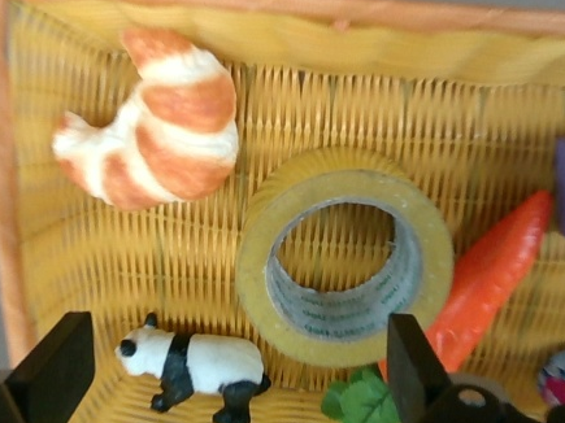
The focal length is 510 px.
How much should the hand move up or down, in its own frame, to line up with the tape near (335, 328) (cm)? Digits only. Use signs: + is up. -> -4.6
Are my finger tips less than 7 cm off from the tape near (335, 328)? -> no
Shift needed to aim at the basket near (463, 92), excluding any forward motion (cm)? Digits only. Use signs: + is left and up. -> (-11.7, 8.6)
